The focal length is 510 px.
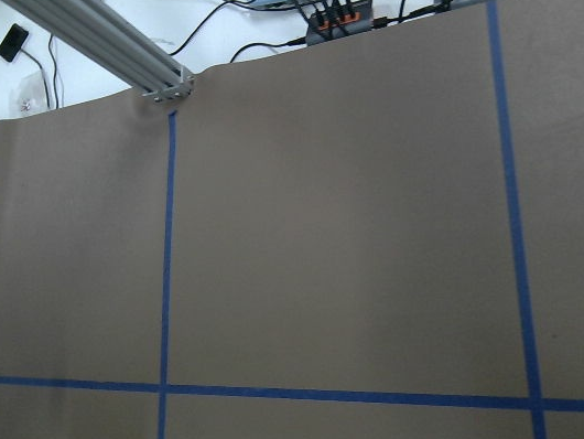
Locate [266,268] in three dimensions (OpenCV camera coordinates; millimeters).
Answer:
(-29, 55, 568)

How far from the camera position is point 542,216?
47.1cm

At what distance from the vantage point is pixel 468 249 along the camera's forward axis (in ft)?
1.606

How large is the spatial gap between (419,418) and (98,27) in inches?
19.78

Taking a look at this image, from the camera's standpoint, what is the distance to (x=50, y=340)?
66.4cm

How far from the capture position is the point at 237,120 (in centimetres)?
62.7

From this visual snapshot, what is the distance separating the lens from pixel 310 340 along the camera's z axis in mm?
530

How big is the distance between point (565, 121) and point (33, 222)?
0.681m

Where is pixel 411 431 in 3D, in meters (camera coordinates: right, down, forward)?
(0.111, 0.197, 0.474)

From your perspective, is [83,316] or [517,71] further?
[83,316]

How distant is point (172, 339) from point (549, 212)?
16.63 inches

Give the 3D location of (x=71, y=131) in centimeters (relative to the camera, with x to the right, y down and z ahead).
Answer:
(-32.1, -12.7, 73.5)

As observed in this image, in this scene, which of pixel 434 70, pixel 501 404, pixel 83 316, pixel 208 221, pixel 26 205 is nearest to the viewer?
pixel 501 404

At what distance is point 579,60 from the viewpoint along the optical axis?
487 millimetres

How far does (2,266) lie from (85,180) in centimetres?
18.1

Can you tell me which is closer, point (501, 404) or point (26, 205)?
point (501, 404)

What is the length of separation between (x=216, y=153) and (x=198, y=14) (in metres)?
0.307

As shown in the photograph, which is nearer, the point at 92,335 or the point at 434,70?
the point at 434,70

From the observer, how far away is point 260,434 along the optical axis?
52.8cm

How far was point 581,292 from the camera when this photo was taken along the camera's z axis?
0.446m

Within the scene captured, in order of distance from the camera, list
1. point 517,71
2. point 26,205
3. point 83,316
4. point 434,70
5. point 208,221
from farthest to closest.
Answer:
point 26,205, point 83,316, point 208,221, point 434,70, point 517,71

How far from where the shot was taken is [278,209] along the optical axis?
578 mm

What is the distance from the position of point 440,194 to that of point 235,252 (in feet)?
0.773
